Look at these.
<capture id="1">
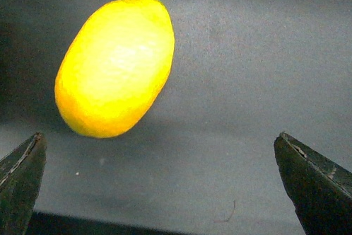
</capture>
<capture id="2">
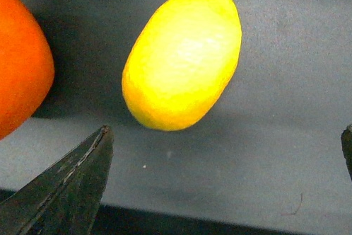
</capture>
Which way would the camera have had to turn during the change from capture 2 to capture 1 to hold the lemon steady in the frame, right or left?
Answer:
left
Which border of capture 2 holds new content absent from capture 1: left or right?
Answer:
left
